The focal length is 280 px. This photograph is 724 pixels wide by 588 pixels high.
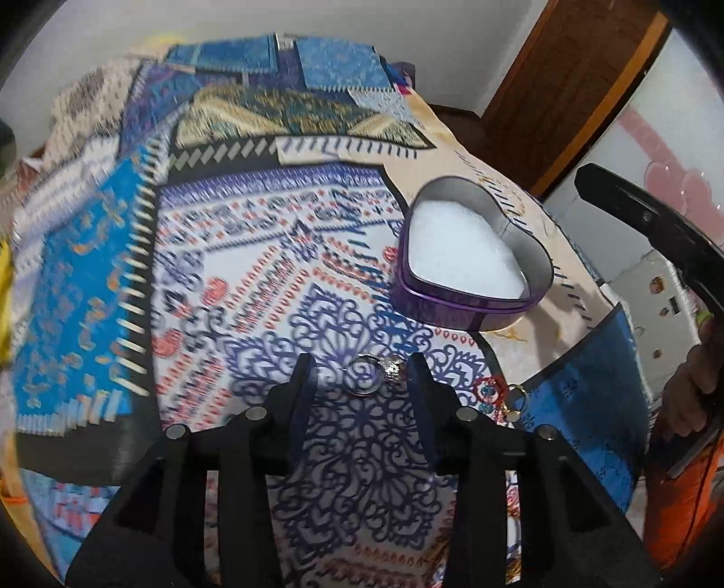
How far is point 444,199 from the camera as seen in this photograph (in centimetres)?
17.8

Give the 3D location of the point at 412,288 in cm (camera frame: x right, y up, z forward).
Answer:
(2.4, 0.2, 13.4)

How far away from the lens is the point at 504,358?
143 mm

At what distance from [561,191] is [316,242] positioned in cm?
121.9

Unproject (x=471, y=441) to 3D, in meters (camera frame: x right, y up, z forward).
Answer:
(0.030, -0.041, 0.065)

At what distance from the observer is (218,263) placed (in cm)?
13.9

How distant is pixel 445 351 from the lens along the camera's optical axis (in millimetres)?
143

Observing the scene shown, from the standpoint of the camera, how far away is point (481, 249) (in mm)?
161

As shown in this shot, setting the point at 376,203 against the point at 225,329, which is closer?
the point at 225,329

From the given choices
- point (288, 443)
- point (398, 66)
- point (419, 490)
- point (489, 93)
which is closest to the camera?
point (288, 443)

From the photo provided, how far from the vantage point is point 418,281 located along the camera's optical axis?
128mm

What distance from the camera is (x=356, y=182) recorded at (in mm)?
195

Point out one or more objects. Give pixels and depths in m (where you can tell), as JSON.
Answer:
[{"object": "purple heart-shaped tin", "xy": [471, 266], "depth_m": 0.151}, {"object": "clear stone", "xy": [393, 368]}]

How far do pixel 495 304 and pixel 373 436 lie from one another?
8.7 cm

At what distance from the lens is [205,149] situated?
0.525ft

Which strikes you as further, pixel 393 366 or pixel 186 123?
pixel 186 123

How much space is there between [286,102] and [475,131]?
6.628 ft
